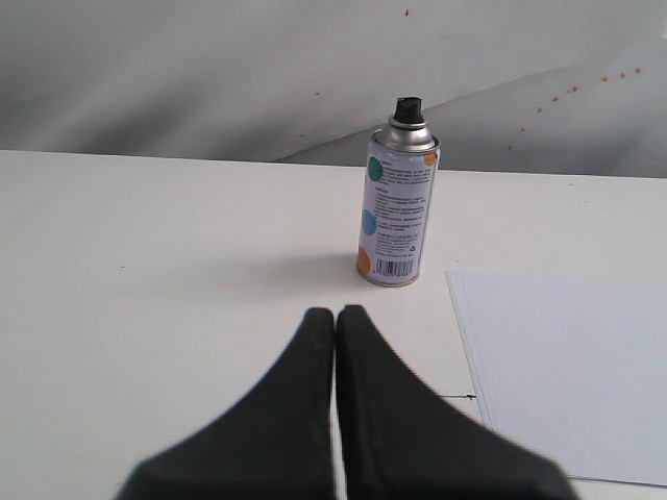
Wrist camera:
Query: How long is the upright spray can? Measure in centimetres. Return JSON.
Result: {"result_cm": 16.4}
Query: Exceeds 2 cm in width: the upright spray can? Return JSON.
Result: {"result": true}
